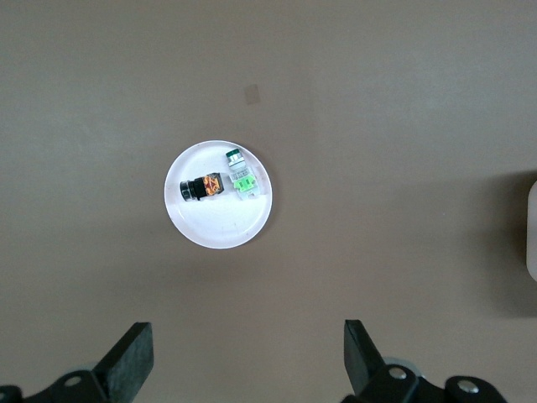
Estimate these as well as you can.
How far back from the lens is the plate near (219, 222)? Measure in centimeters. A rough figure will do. 57 cm
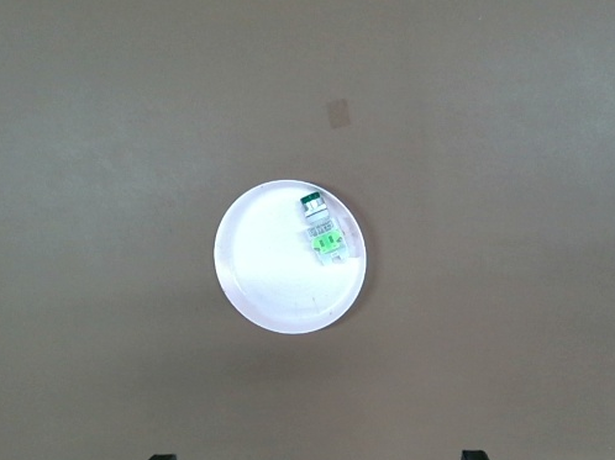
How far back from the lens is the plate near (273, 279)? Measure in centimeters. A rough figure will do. 59 cm
